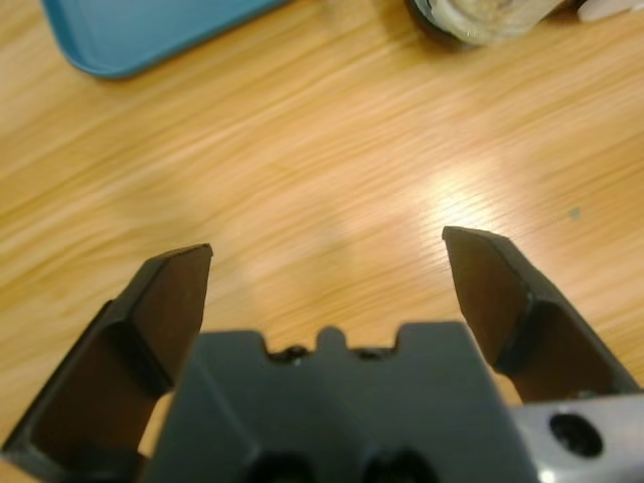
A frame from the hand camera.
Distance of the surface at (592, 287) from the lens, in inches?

About 7.6 inches

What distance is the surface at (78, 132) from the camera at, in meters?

About 0.184 meters

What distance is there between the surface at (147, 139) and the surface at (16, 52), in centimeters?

About 10.4 centimeters

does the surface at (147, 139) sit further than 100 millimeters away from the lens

Yes

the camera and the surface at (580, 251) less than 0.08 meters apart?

No

